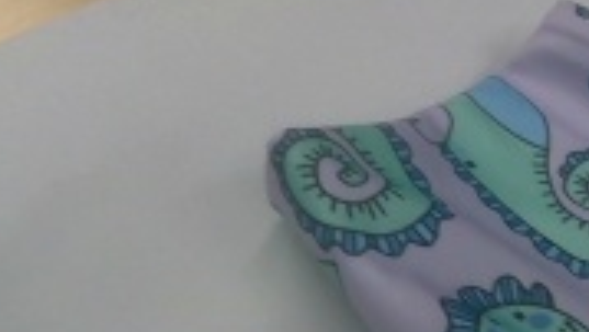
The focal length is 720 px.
[request] Depth estimate for pixel 64,129, please.
[reply] That's 19.7 centimetres.
[request] Pixel 340,258 nearer to the lens than pixel 287,119?
[reply] yes
[request] Compared with pixel 258,238, is pixel 27,41 farther from the camera?
[reply] yes
[request] What's the distance to pixel 416,294 from the camera position?
[reply] Approximately 13.6 centimetres.
[request] dist pixel 258,238 to pixel 287,119?
[reply] Looks like 4.3 centimetres.
[request] What is the direct line distance between pixel 143,290 and pixel 64,129?
[reply] I'd say 6.0 centimetres.
[request] Along the viewing direction, how far away is pixel 143,290?
[reply] Around 16.3 centimetres.
[request] Based on this photo, what's the distance between pixel 416,294 and pixel 27,41?
[reply] About 15.4 centimetres.
